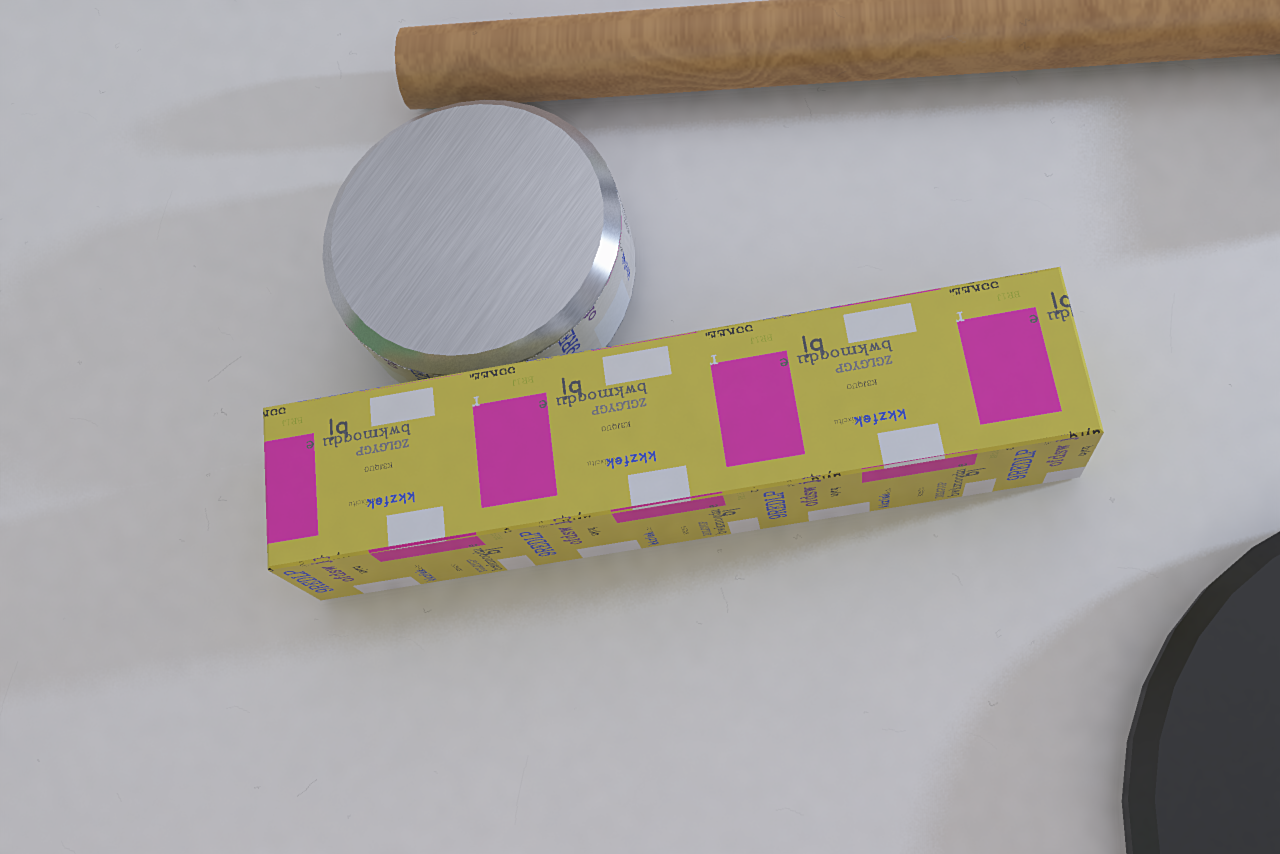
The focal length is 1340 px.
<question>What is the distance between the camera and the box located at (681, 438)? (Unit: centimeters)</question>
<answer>33.6</answer>
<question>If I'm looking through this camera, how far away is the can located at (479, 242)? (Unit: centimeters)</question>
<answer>36.6</answer>
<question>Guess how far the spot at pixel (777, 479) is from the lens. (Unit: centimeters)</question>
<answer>32.9</answer>
